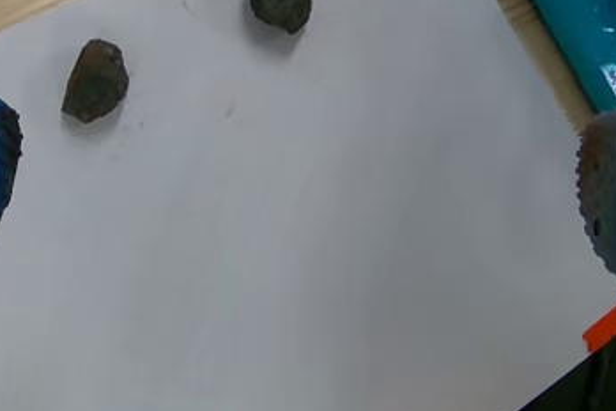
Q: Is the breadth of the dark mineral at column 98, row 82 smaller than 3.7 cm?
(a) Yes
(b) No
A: a
